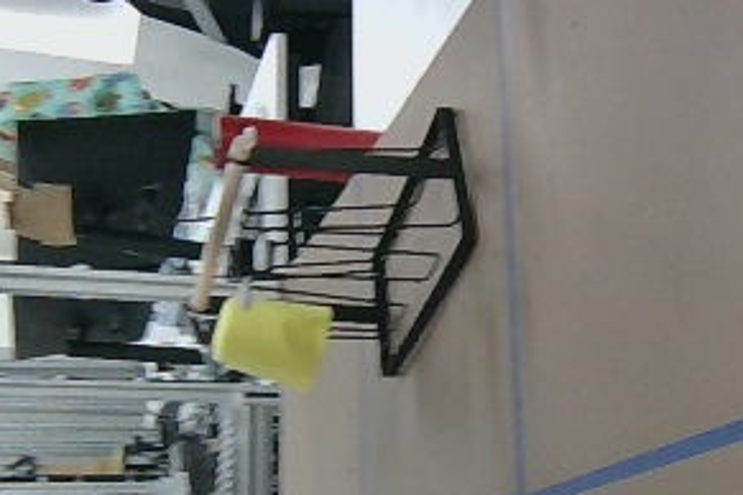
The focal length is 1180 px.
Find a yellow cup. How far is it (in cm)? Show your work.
Pixel: (266, 338)
Opposite edges: (218, 327), (322, 351)
Size in the image = √((322 - 218)² + (351 - 327)²) = 107 px
Actual size ≈ 8.7 cm
Distance = focal length · actual size / size in the image = 1180 · 8.7 / 107 = 95.9 cm
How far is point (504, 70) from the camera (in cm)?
84.0
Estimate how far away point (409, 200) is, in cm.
102.7
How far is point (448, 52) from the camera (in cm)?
95.7
